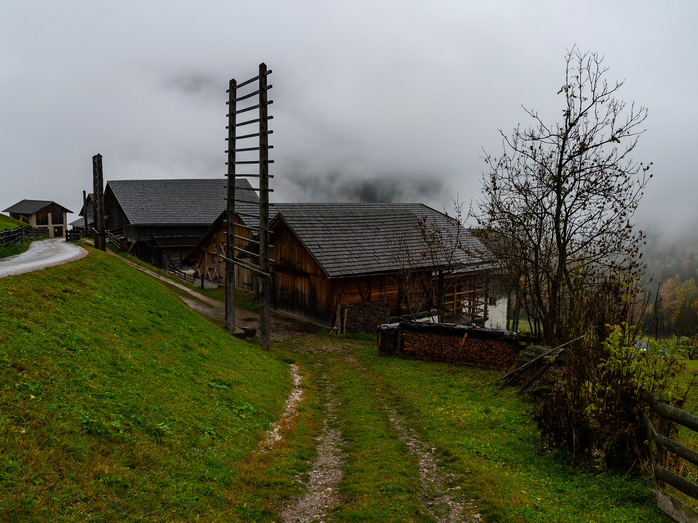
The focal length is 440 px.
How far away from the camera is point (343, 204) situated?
32169mm

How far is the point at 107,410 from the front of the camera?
679 centimetres

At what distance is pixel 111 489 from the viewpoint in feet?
17.3

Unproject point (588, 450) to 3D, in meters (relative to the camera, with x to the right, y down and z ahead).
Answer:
(3.93, 3.10, 7.09)

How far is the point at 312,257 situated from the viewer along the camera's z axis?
24449 mm

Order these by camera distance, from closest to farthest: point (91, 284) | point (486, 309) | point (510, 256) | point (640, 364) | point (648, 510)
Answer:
1. point (648, 510)
2. point (640, 364)
3. point (91, 284)
4. point (510, 256)
5. point (486, 309)

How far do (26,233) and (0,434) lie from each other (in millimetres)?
40549

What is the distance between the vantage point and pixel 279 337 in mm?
21928

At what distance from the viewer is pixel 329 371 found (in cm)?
1631

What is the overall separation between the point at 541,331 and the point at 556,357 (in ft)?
18.3

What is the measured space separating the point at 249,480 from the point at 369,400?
6100mm

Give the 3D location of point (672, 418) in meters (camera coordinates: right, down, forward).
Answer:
(4.18, 2.03, 5.56)

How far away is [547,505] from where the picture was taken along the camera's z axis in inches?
233

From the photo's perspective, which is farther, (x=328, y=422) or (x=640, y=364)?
(x=328, y=422)

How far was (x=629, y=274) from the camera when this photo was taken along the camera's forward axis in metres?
10.2

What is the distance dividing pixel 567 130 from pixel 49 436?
1306 centimetres

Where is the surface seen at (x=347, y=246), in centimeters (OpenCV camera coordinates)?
(-9, -90, 2576)

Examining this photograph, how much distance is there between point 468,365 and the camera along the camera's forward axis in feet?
54.9

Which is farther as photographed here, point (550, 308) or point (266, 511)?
point (550, 308)

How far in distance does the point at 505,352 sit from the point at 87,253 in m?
17.7

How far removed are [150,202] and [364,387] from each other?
3760 cm

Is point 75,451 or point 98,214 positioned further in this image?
point 98,214

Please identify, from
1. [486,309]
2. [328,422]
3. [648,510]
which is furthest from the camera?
[486,309]
